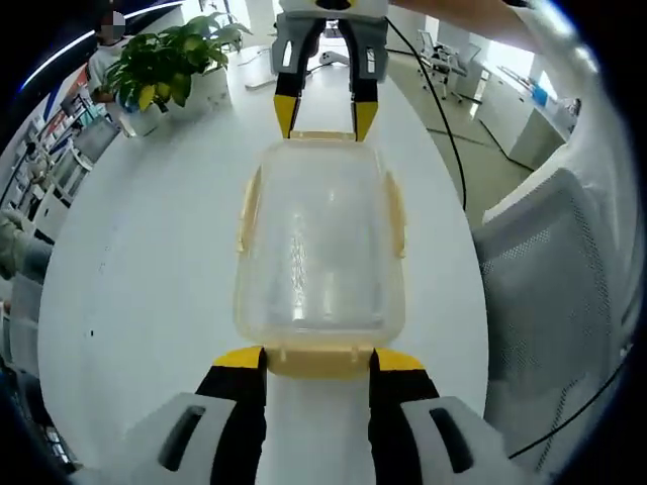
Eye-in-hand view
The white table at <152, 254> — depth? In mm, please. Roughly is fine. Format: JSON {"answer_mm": 246}
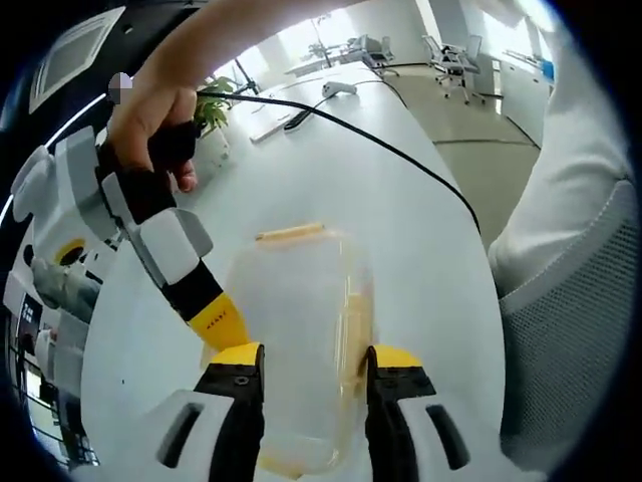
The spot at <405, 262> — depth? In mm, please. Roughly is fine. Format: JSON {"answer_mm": 202}
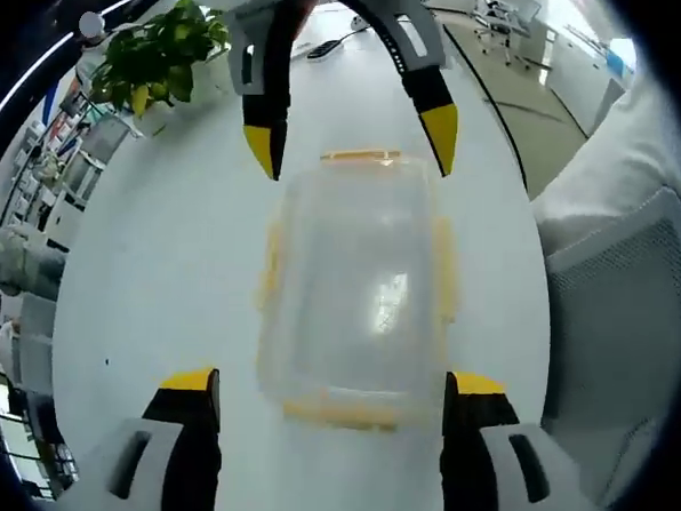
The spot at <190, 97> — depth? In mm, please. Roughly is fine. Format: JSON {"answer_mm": 358}
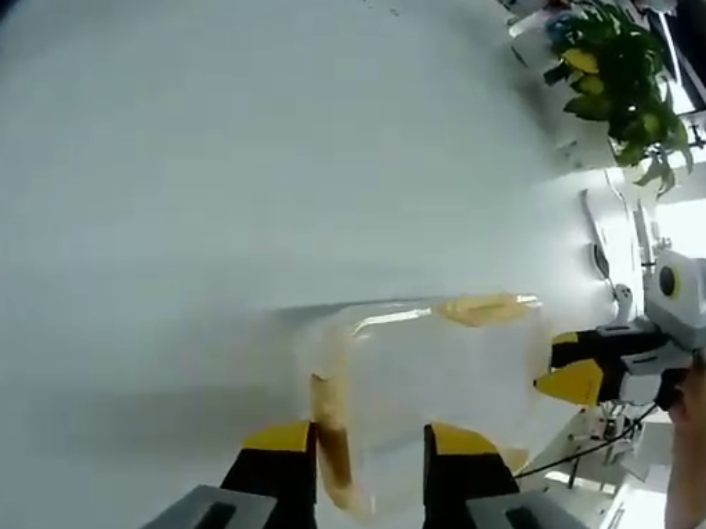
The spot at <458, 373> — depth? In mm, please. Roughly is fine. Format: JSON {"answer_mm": 213}
